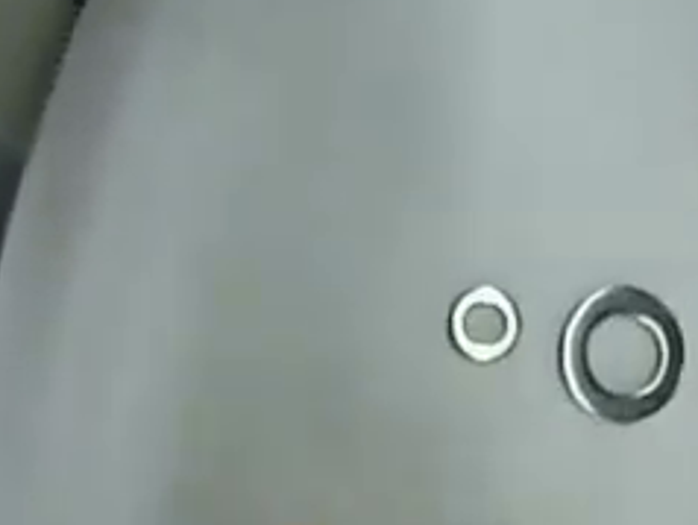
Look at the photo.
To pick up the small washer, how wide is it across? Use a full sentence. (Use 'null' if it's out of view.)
For the small washer, the width is 19 millimetres.
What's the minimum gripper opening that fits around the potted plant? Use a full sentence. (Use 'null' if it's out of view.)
null
